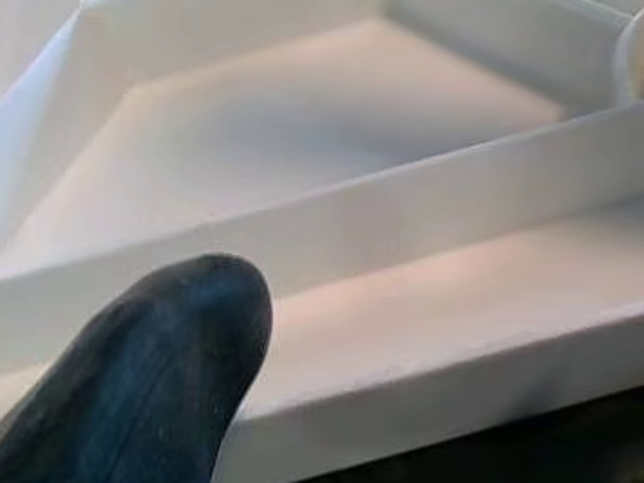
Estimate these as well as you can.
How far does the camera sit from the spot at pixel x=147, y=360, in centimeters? 7.2 centimeters
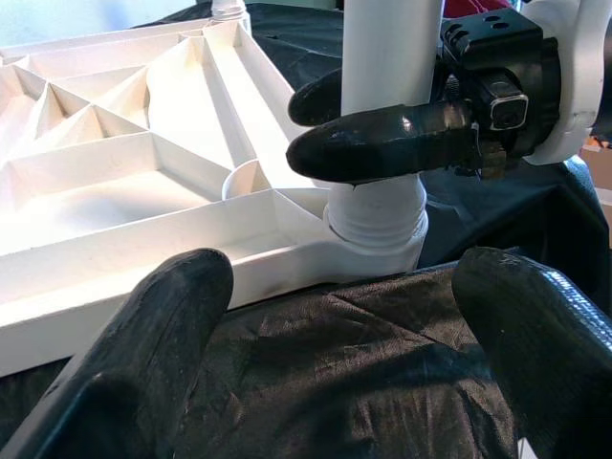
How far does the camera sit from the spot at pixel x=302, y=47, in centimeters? 45.5 centimeters
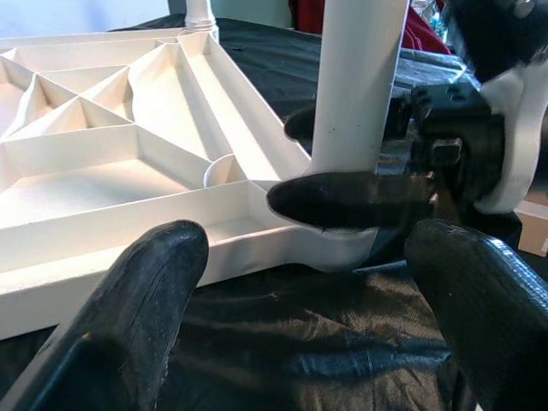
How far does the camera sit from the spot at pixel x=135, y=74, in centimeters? 33.7 centimeters
